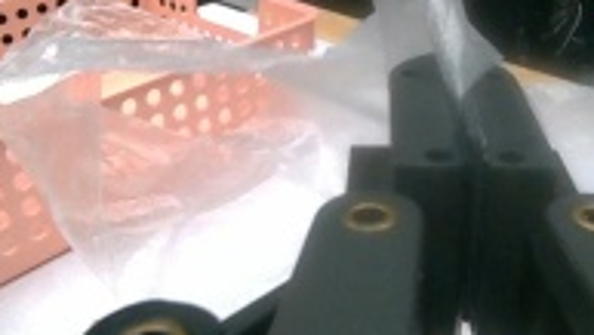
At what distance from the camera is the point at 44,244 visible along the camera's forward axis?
0.37 meters

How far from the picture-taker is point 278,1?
1.524 feet

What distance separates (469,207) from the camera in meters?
0.08

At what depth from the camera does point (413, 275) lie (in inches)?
2.57

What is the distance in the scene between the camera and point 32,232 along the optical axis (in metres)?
0.36

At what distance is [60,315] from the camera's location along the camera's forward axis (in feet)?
1.12

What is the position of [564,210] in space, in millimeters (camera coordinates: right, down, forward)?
(30, 5, 72)

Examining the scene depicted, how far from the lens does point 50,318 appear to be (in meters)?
0.34

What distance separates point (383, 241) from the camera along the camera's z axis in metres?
0.07

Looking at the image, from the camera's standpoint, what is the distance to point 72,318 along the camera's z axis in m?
0.34
